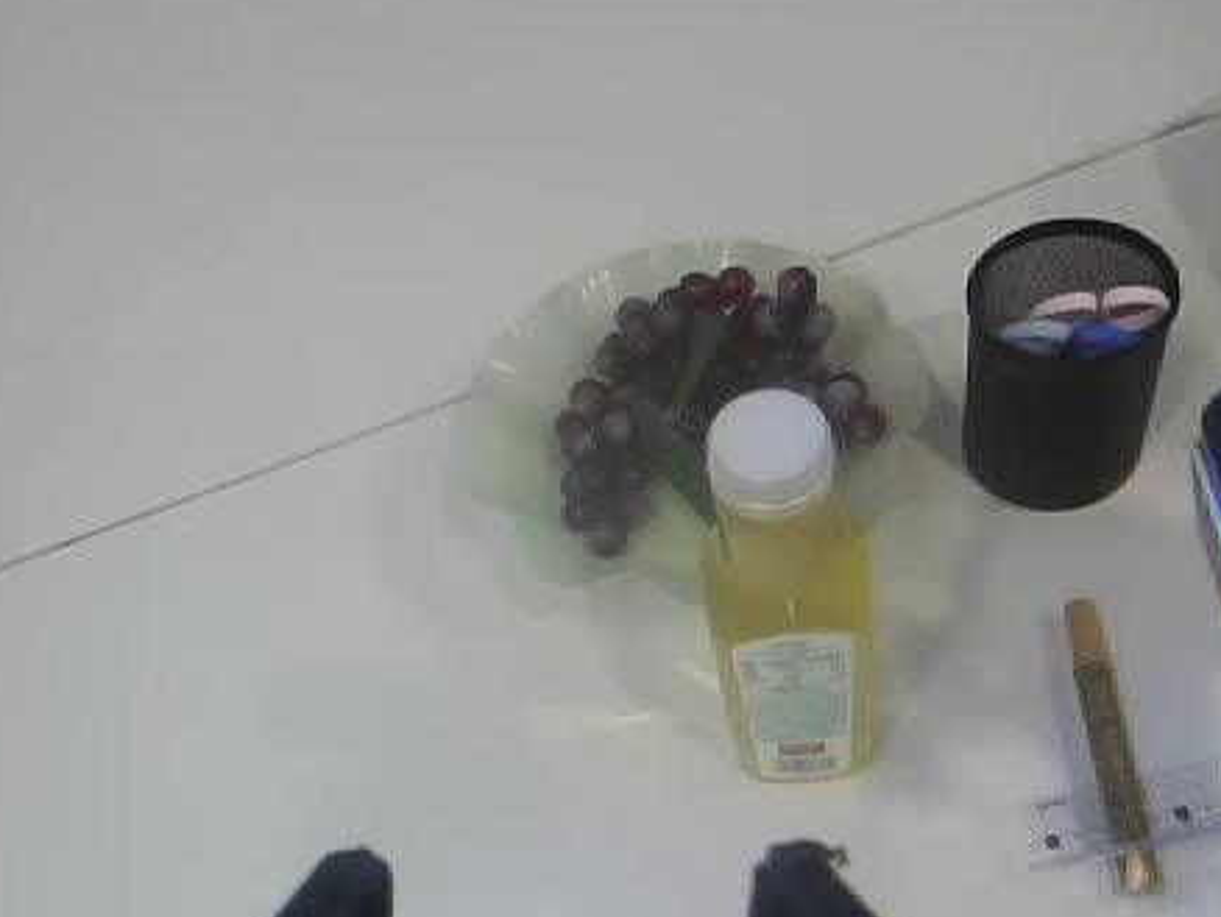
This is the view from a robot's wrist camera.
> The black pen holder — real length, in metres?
0.127 metres
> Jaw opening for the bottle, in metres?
0.060 metres
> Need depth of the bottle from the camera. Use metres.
0.473 metres
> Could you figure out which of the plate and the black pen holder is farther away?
the plate
